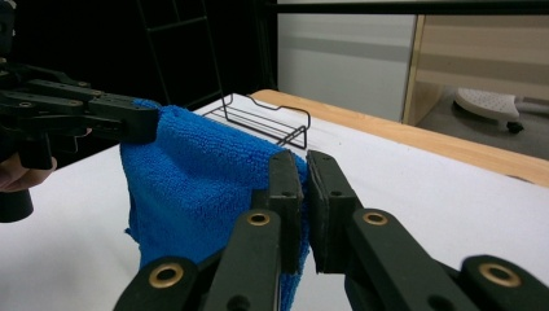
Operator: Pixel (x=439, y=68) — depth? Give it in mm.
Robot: Looks like 1280 millimetres.
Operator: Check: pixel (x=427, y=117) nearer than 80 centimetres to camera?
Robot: No
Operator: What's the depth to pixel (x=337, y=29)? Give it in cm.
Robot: The camera is 148.7 centimetres from pixel (x=337, y=29).
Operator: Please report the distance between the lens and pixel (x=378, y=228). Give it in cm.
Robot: That's 6.5 centimetres.
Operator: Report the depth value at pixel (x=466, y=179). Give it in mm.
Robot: It's roughly 349 millimetres from the lens.
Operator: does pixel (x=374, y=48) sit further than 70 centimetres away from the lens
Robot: Yes
